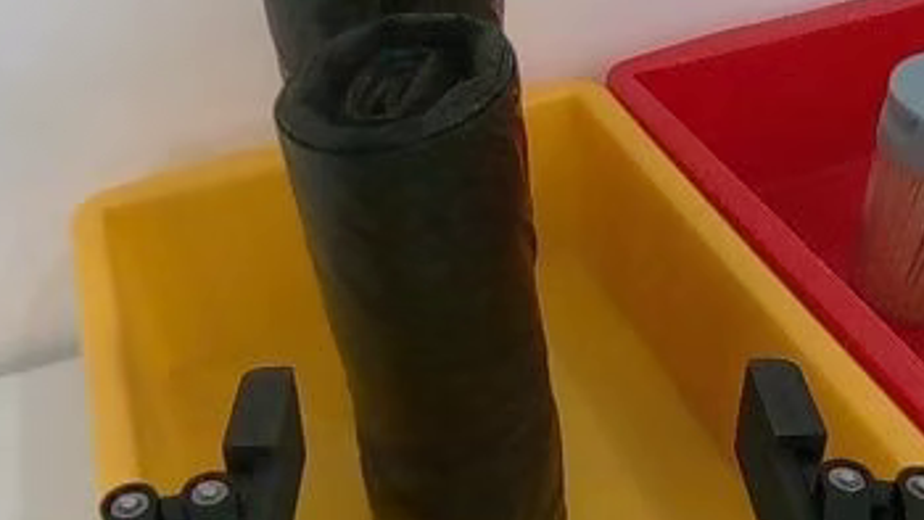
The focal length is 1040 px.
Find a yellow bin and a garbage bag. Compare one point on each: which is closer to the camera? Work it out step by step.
Yellow bin: at (138, 223), depth ≈ 35.1 cm
Garbage bag: at (429, 315), depth ≈ 21.5 cm
Depths: 21.5 < 35.1
Closer: garbage bag
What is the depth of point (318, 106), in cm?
20.2
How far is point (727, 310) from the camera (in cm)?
30.4
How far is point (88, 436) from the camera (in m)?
0.365
